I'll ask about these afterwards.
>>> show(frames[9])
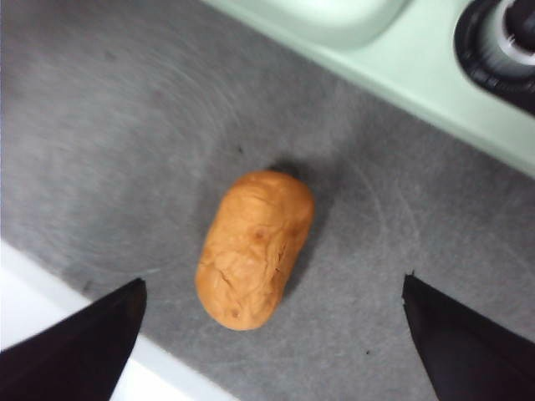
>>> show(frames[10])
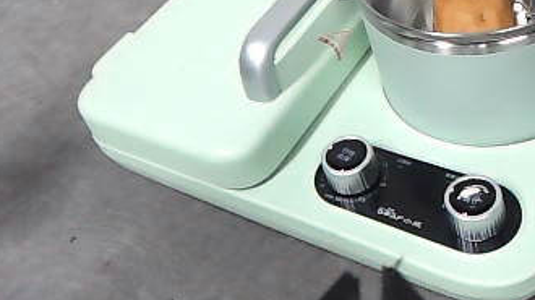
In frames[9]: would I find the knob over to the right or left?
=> Right.
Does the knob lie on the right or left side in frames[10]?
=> Right.
